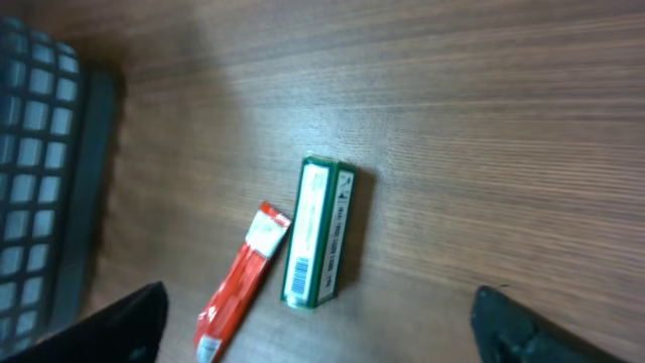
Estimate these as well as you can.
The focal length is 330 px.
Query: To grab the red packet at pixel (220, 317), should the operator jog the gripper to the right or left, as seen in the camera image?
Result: Left
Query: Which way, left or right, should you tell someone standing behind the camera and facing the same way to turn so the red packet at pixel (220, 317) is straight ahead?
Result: Left
